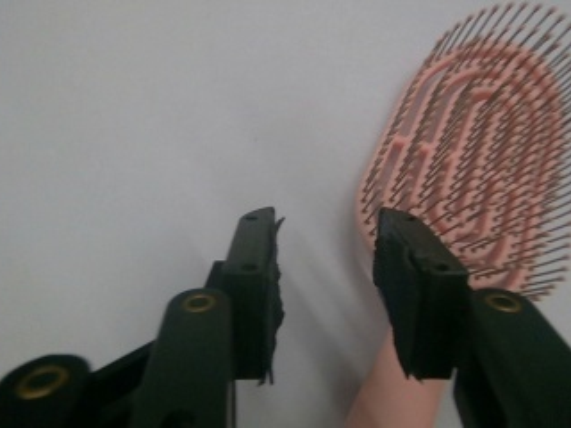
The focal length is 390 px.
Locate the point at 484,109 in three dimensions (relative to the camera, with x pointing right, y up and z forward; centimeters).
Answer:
(8.6, 4.5, 16.5)

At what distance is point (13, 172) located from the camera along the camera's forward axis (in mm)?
149

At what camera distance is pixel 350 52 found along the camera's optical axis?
7.10 inches

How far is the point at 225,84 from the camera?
6.66 inches

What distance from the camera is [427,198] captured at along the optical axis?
0.497 feet

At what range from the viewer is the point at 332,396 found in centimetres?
12.8

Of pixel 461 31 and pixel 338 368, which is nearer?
pixel 338 368

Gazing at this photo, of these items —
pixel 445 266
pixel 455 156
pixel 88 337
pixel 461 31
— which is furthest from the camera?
pixel 461 31

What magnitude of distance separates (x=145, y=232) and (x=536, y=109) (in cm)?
17.0

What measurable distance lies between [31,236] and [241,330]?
0.108m

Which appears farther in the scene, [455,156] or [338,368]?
[455,156]

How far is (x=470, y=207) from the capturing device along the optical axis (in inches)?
5.93

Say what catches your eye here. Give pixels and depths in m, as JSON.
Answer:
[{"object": "hairbrush", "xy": [488, 152], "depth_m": 0.159}]

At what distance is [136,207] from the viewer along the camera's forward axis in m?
0.147

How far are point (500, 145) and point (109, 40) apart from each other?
17.6cm

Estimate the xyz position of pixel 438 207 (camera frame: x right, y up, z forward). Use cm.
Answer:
(6.0, 0.2, 15.0)

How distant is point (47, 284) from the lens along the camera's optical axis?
136 millimetres
